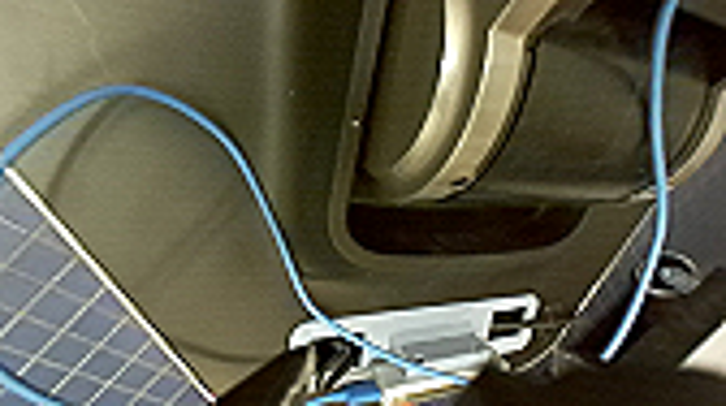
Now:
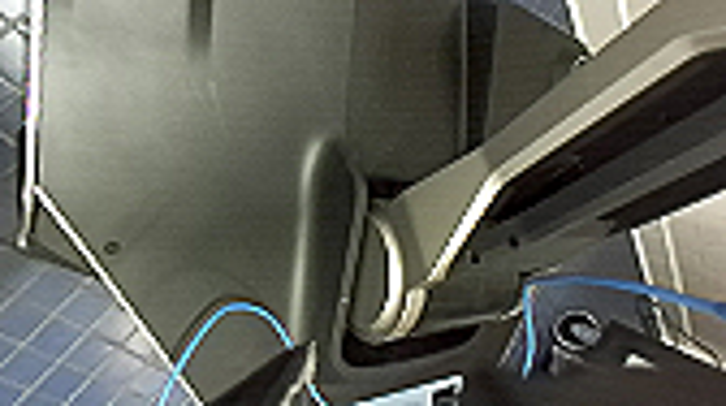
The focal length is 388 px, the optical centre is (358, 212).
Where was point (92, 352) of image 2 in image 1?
hidden
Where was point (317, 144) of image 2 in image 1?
out of view
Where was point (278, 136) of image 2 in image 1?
out of view
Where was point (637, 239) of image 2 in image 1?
out of view
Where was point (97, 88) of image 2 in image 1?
out of view
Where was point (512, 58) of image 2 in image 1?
out of view
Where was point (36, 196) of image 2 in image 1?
out of view
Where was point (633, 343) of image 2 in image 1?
out of view
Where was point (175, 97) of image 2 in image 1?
out of view
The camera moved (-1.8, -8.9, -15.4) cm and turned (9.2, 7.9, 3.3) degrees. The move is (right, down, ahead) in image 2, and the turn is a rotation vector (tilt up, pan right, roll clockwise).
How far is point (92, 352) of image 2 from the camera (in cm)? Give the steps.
Match in image 1: hidden, so can't triangulate
Depth ≈ 56.5 cm
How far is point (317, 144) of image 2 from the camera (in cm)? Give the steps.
Match in image 1: out of view, so can't triangulate
Depth ≈ 34.4 cm
